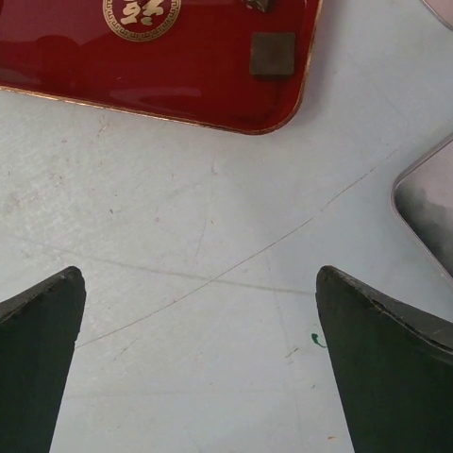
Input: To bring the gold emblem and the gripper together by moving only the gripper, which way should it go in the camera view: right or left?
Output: left
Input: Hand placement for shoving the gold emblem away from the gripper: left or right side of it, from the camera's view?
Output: right
